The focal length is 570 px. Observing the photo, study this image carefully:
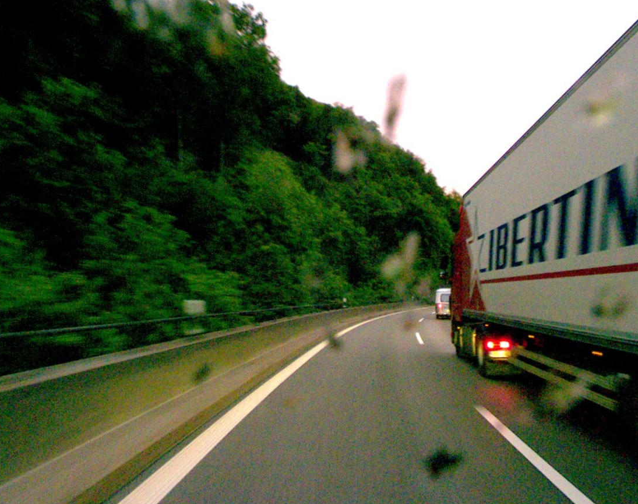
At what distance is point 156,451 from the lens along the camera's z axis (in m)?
5.27

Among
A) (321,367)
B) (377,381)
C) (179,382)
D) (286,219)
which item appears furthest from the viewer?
(286,219)

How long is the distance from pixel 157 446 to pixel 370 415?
2.92 meters

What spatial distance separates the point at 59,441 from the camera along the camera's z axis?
4.99 meters

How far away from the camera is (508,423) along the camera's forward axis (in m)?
6.75

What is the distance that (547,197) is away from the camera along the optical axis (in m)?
7.14

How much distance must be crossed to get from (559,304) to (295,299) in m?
46.6

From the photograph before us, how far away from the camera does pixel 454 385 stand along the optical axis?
9.82 meters

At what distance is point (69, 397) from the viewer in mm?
5186

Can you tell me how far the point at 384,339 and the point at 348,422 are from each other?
552 inches

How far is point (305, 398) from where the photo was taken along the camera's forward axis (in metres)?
8.56

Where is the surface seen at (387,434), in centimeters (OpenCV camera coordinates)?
(78, 205, 622)

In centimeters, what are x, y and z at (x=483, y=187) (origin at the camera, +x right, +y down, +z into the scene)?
(323, -120, 1104)

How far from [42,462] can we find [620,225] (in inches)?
214

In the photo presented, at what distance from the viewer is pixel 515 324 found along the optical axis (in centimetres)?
864

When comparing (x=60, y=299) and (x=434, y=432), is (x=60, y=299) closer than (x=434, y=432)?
No

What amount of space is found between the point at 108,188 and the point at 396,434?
152ft

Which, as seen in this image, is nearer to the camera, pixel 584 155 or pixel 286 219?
pixel 584 155

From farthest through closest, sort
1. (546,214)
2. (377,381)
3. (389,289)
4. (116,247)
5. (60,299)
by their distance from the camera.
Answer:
(389,289) → (116,247) → (60,299) → (377,381) → (546,214)

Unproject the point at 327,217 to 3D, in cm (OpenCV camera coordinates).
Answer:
(106, -390, 6836)

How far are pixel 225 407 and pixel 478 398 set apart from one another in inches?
149

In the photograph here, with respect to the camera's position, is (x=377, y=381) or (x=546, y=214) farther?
(x=377, y=381)

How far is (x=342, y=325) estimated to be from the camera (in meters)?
28.2
